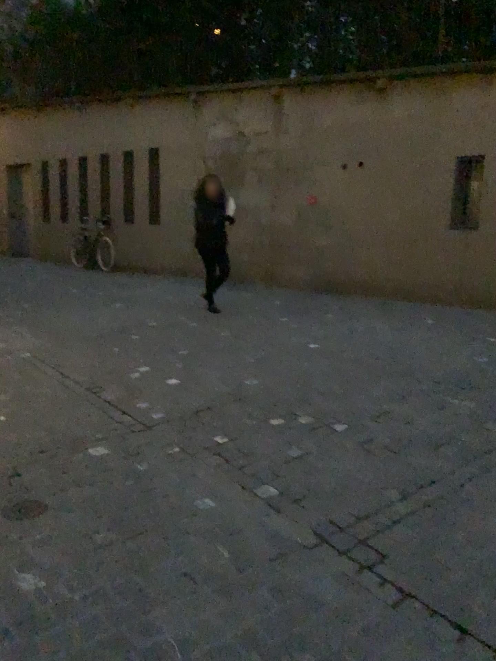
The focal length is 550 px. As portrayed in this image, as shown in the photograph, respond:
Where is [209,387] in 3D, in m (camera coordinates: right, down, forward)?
(-0.29, 0.50, 4.26)

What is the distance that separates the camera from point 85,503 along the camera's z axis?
2527mm

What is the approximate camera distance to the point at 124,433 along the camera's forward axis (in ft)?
10.9

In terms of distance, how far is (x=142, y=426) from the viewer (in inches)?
137

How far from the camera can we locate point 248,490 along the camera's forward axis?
2.69 meters

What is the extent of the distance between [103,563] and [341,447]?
1525 mm

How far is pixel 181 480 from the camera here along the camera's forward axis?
2.78m

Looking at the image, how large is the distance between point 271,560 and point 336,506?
0.53 m

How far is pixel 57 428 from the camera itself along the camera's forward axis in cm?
338

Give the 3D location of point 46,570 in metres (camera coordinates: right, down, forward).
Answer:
(-0.73, 0.91, 2.02)

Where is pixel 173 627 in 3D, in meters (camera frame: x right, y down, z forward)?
(-0.23, 0.97, 1.75)

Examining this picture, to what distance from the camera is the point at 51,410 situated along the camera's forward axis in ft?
12.1

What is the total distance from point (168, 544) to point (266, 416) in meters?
1.54

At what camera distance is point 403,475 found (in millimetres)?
2811

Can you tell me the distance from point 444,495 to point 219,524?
1.08m

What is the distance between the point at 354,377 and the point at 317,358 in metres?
0.60

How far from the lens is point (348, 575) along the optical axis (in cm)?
205

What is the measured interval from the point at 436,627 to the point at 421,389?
2.45 m
